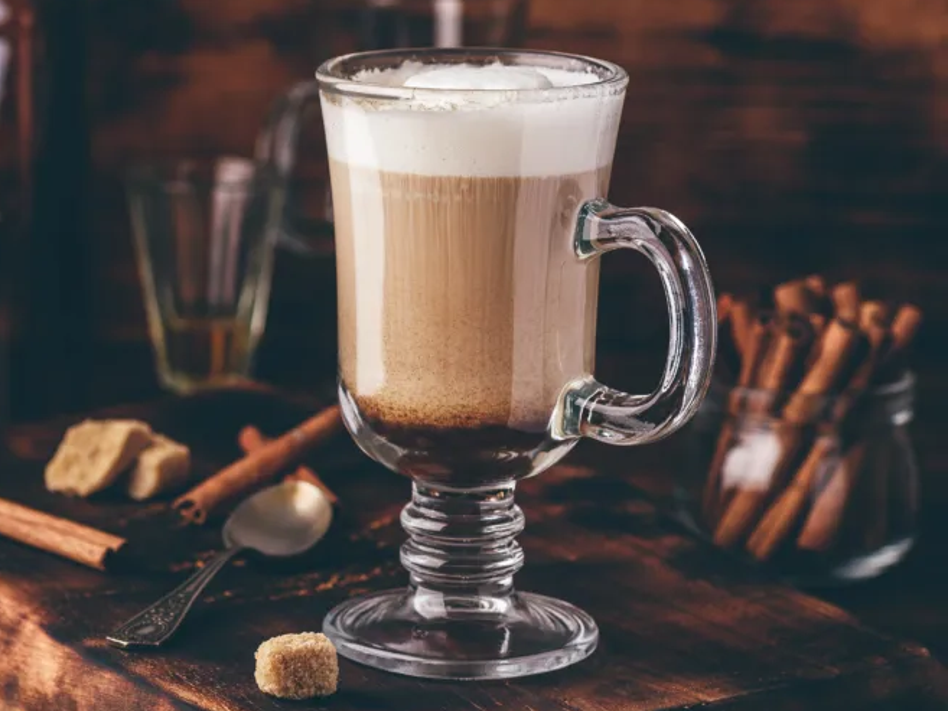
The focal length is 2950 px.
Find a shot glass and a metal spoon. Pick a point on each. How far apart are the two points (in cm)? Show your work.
Shot glass: pixel (204, 266), depth: about 94.3 cm
Metal spoon: pixel (244, 530), depth: about 75.1 cm
Offset in the image plane: about 7.2 cm
Depth offset = 94.3 - 75.1 = 19.2 cm
Straight-line distance = sqrt(offset in the image plane^2 + depth offset^2) = sqrt(7.2^2 + 19.2^2) = 20.5 cm
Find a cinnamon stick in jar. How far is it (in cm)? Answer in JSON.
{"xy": [844, 420], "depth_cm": 78.7}
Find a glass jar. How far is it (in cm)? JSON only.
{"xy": [805, 483], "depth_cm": 78.4}
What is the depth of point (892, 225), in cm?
106.2
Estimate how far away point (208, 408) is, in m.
0.87
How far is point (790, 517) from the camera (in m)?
0.78
